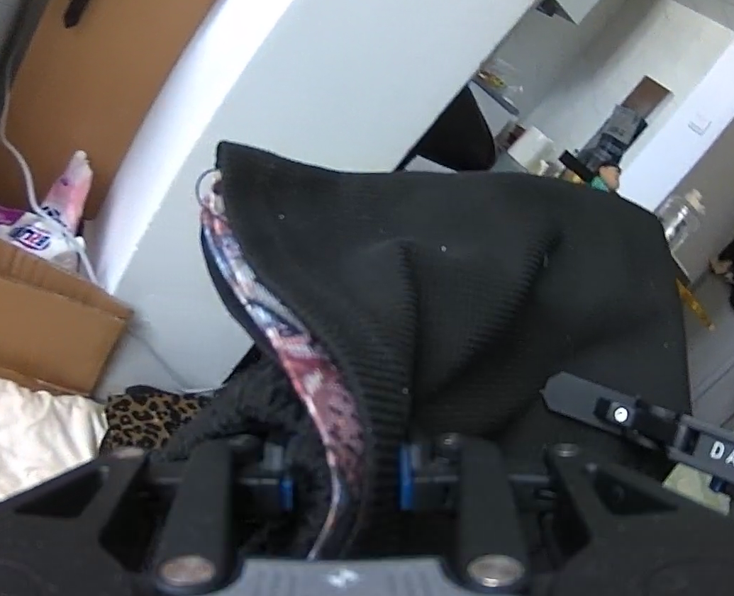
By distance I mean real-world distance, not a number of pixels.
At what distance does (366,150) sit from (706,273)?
2.464 metres

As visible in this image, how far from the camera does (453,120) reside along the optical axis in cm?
104.8

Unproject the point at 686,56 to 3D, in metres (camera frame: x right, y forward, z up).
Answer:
(1.954, 2.474, 1.449)

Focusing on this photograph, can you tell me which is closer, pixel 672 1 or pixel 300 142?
pixel 300 142

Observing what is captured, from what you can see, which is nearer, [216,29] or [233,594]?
[233,594]

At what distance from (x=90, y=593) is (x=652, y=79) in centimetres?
344.2

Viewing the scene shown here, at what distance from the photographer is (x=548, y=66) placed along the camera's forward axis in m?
3.010

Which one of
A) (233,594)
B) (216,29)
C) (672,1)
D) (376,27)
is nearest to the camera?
(233,594)

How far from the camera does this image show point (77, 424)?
60.7 cm

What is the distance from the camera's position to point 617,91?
9.287 feet

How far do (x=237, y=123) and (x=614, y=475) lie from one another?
1.593 ft

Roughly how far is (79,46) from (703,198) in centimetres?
219.2

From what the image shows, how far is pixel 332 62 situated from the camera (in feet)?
1.531

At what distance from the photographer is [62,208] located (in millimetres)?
638

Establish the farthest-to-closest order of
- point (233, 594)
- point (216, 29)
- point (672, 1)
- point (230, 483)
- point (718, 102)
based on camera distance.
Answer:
point (672, 1) → point (718, 102) → point (216, 29) → point (230, 483) → point (233, 594)

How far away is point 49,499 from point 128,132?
787mm

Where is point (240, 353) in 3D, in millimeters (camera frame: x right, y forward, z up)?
(-175, 708, -78)

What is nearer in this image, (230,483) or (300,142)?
(230,483)

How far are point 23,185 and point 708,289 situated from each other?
2789 millimetres

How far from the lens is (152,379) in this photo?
0.686 metres

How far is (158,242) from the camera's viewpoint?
1.814ft

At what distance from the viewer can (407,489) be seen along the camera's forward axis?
10.3 centimetres

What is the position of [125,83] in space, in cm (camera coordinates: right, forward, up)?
(-35.6, 66.9, 32.0)
